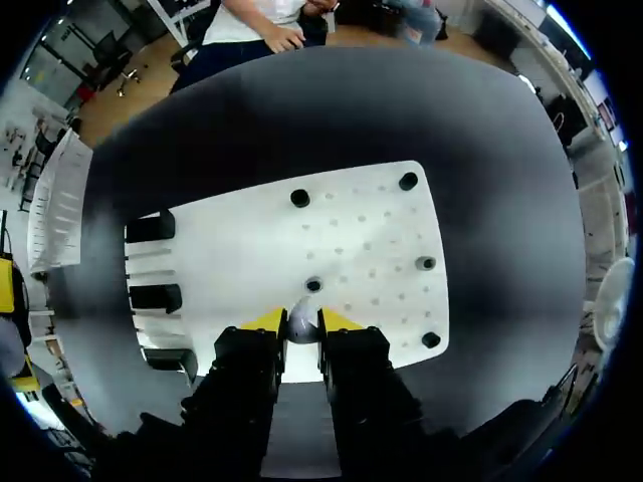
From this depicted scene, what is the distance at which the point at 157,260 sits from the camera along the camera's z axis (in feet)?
0.522

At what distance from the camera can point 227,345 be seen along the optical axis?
0.253 ft

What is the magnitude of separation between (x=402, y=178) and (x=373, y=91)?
0.102 meters

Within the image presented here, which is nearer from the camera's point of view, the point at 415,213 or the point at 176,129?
the point at 415,213

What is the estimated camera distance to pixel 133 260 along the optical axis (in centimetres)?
16.2

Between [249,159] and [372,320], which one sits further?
[249,159]

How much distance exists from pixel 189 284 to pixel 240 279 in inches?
1.95

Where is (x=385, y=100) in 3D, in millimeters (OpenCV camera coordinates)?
(72, -127, 164)

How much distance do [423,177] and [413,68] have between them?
152mm

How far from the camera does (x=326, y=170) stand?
160 mm

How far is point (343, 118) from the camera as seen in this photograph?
0.541ft

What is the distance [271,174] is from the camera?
0.164 m

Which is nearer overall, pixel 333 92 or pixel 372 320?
pixel 372 320

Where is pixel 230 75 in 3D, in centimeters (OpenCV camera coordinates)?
(-9.5, -19.0, 18.9)

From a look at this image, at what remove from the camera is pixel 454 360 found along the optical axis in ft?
0.426

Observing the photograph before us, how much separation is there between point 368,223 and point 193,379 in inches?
7.57

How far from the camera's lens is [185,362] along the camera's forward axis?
0.128 meters
